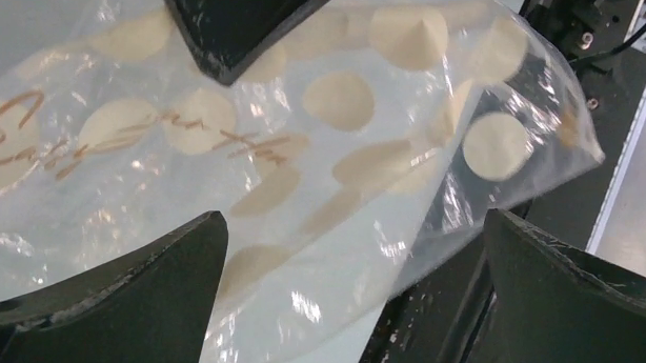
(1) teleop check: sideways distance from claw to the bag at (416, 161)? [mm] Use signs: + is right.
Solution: 48
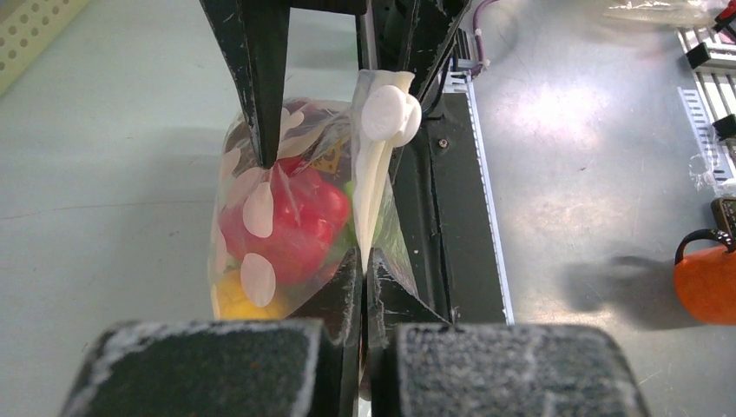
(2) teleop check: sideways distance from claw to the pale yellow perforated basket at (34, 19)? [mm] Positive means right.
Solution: -301
